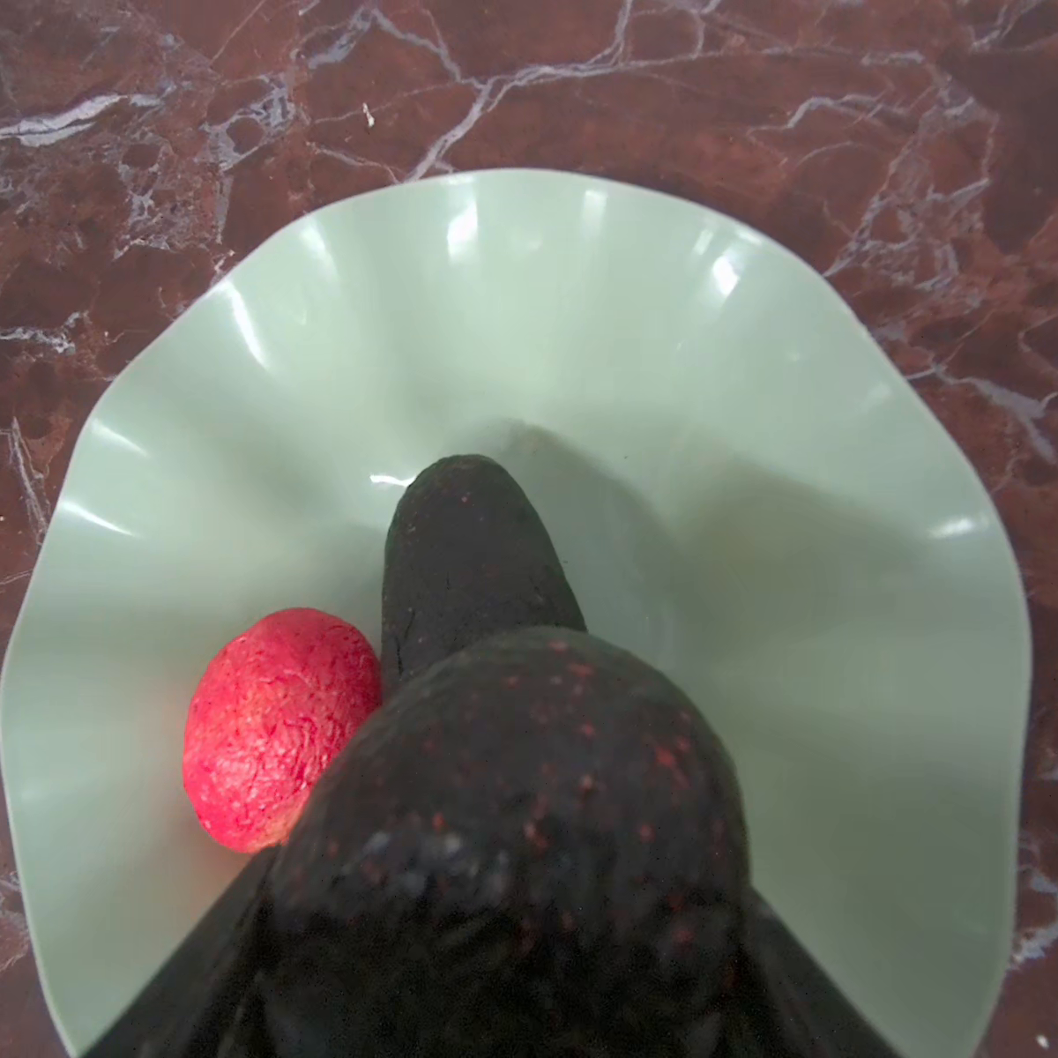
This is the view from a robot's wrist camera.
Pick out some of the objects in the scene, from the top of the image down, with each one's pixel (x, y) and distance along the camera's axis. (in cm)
- dark elongated fruit: [470, 559], 13.9 cm
- red fruit: [271, 712], 14.4 cm

